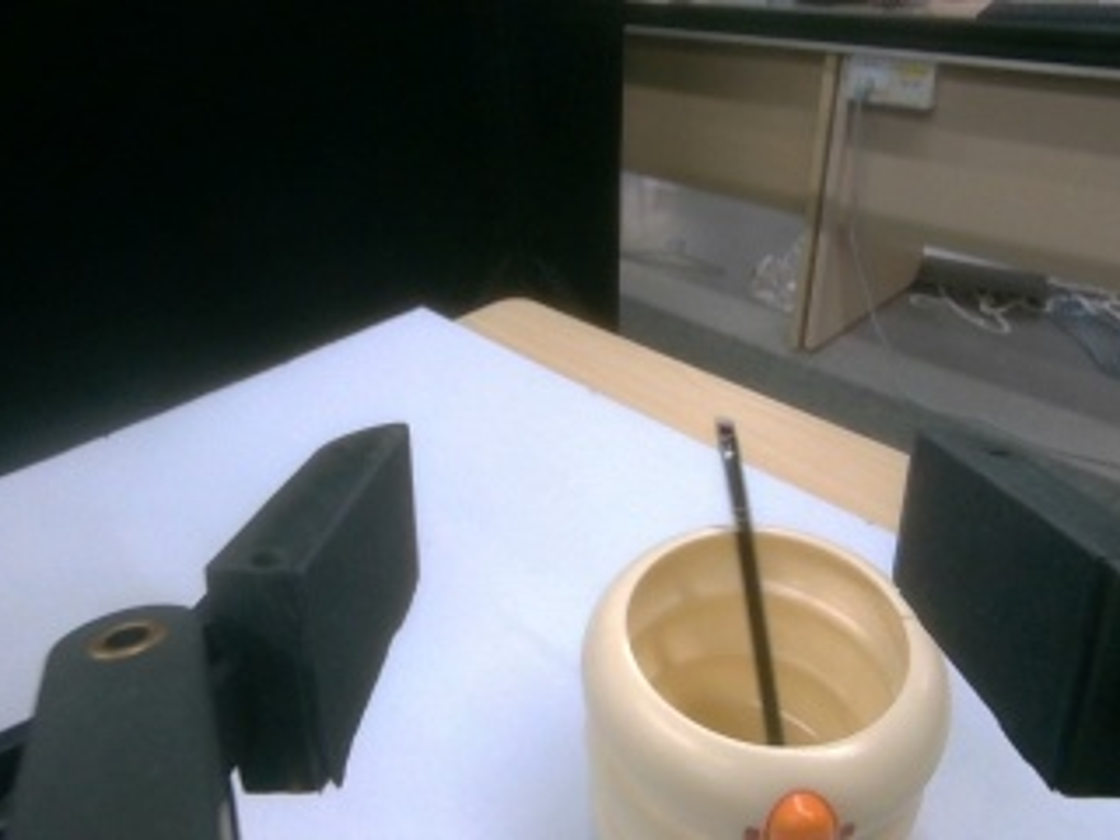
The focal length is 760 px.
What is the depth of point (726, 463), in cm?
42.4
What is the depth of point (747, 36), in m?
1.093
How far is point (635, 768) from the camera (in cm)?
20.2
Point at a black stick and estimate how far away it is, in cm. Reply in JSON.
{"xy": [726, 425], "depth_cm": 48.2}
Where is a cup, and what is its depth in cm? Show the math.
Position in the image: (694, 778)
Edges: (586, 684), (946, 684)
Span in pixels = 946 - 586 = 360 px
Real span ≈ 9.7 cm
Depth = focal length · real span / span in pixels = 760 · 9.7 / 360 = 20.5 cm
